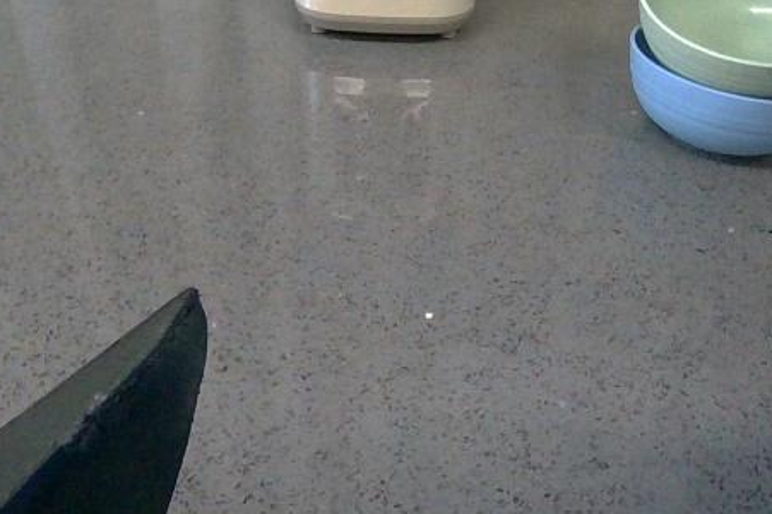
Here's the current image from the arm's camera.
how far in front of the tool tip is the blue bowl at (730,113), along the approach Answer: Around 26.3 centimetres
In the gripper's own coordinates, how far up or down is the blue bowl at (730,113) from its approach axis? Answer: 9.1 centimetres down
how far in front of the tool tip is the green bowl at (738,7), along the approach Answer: Around 36.4 centimetres
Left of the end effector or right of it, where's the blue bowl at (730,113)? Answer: Right
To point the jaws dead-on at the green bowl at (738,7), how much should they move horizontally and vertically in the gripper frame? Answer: 20.2 centimetres right, then 6.1 centimetres down
